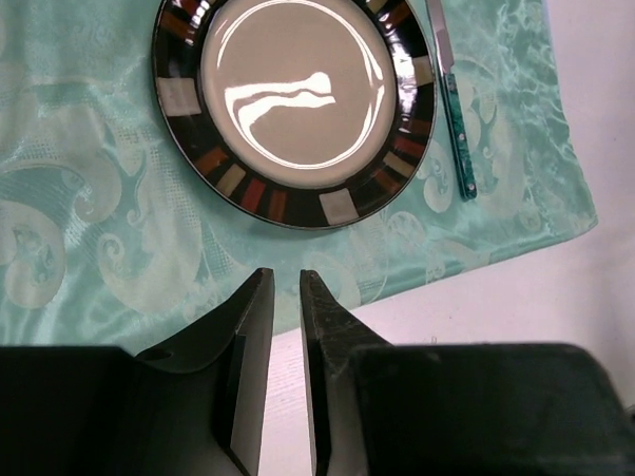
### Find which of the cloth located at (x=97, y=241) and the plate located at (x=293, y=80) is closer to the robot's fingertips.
the cloth

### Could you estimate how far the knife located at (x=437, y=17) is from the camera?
about 36.7 centimeters

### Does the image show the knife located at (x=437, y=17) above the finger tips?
yes

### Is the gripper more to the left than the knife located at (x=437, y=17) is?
yes

